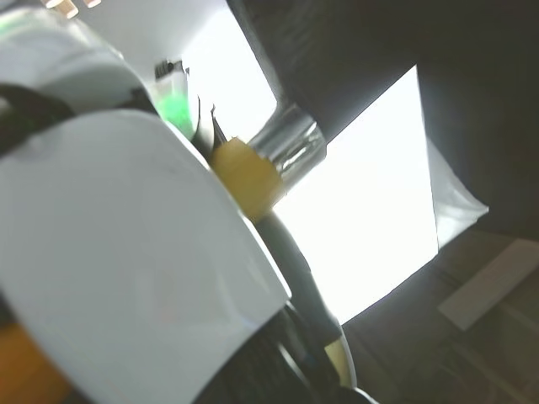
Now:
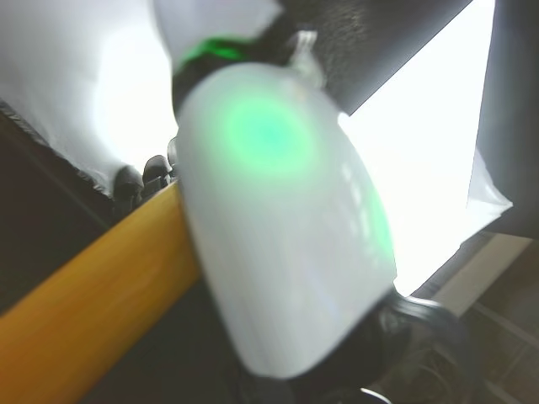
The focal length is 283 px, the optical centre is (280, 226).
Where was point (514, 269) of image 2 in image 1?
out of view
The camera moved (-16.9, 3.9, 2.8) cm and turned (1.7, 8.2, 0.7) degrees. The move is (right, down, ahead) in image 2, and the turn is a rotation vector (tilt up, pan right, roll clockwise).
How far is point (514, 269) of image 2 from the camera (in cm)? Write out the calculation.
In image 1: out of view, so can't triangulate
Depth: about 174.6 cm
